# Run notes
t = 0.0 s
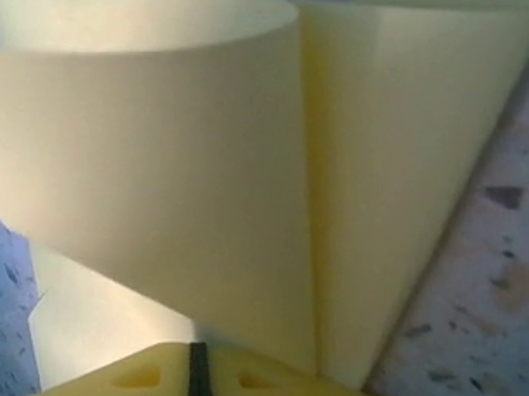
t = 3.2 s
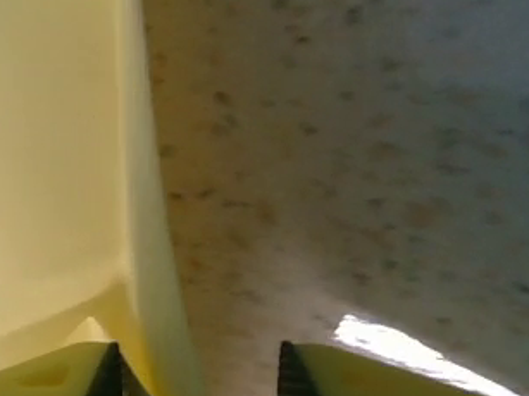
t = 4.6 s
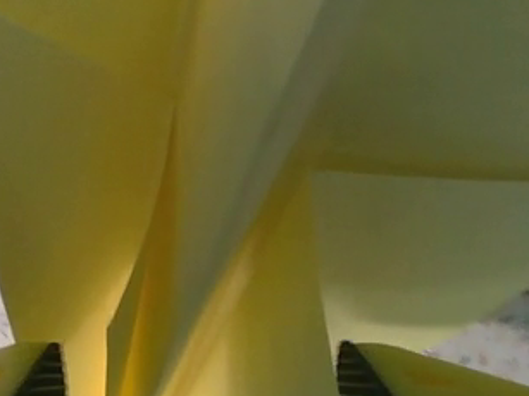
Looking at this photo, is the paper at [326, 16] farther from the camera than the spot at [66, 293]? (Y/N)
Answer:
N
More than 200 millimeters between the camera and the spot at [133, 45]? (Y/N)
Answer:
N
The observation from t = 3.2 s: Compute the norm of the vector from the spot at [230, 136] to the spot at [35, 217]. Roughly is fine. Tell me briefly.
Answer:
Estimated: 51 millimeters.
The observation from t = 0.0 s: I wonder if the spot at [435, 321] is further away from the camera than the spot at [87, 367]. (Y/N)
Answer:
N
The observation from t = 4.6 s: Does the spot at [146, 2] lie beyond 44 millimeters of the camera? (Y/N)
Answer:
Y
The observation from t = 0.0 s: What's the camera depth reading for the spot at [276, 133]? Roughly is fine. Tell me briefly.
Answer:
About 70 millimeters from the camera.
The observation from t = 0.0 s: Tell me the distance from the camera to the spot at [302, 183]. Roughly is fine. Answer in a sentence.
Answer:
It's roughly 72 millimeters from the lens.
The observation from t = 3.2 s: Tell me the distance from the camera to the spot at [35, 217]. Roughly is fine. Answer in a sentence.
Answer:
It's 135 millimeters away.
